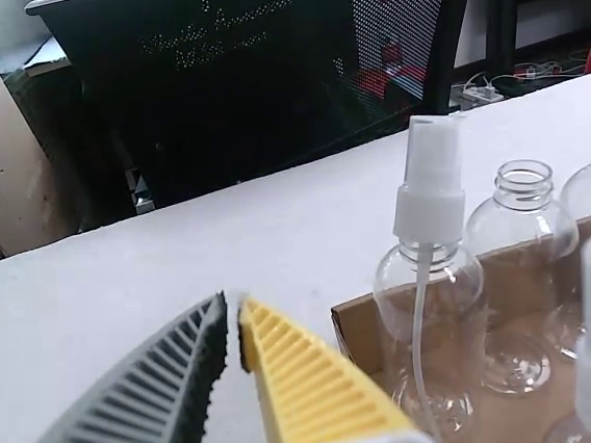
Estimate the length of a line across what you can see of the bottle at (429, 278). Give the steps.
Physical size ≈ 4.0 cm
Edge pixels: (374, 285), (482, 273)
Size in pixels = sqrt((482 - 374)^2 + (285 - 273)^2) = 109 px
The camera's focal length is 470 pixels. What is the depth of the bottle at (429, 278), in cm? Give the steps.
Depth = focal length * physical size / size in pixels = 470 * 4.0 / 109 = 17.2 cm
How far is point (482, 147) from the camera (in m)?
0.423
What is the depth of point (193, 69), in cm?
58.0
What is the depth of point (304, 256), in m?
0.358
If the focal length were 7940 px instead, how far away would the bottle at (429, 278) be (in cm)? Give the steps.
Depth = focal length * physical size / size in pixels = 7940 * 4.0 / 109 = 291.4 cm
